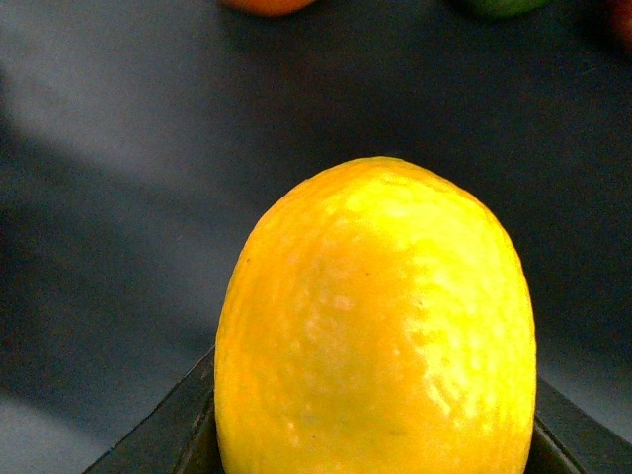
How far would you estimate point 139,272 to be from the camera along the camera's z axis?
0.17 m

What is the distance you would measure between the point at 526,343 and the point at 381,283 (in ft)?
0.10

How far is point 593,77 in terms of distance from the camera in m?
0.20

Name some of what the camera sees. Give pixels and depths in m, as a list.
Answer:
- small yellow smooth lemon [375,326]: 0.060 m

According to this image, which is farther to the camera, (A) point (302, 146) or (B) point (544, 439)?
(A) point (302, 146)

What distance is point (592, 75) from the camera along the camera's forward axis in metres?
0.20

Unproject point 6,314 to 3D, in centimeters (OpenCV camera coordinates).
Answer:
(-12.8, 3.0, 16.1)

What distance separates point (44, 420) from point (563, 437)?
0.580 ft

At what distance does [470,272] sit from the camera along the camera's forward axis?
6.5 cm

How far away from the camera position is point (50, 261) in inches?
6.54

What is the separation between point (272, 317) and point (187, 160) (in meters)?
0.13

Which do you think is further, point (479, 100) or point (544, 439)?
point (479, 100)

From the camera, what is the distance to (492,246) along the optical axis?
69 mm

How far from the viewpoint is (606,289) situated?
0.568 feet

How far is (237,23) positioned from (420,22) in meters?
0.09

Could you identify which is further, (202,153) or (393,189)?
(202,153)

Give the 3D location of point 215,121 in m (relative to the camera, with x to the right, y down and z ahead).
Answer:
(-0.047, -0.056, 0.182)

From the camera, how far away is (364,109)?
18.7 centimetres
